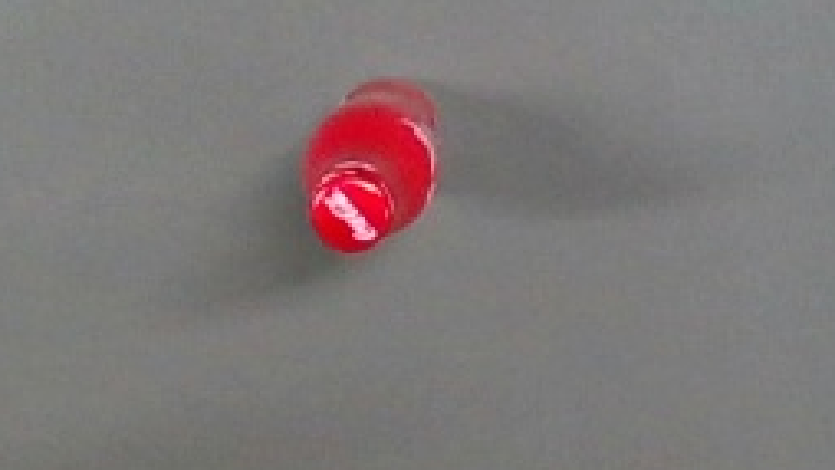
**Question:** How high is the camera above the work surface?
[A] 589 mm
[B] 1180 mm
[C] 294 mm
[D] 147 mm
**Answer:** A

